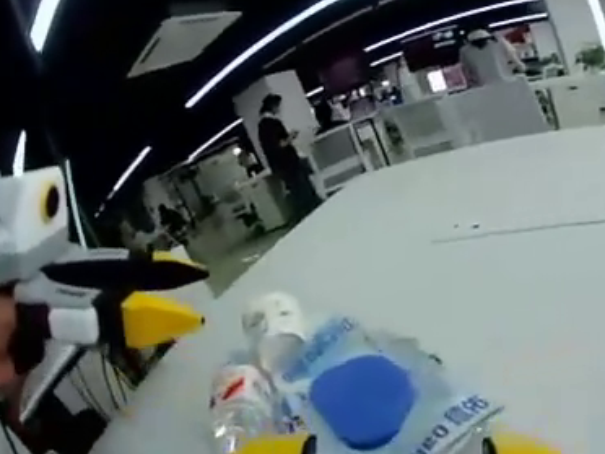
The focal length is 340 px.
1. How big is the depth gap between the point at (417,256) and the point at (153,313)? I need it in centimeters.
approx. 26.6 cm
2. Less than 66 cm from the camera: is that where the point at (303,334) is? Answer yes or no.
yes
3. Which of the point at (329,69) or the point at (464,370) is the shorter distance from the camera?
the point at (464,370)
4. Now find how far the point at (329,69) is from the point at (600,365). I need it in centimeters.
approx. 380.8 cm
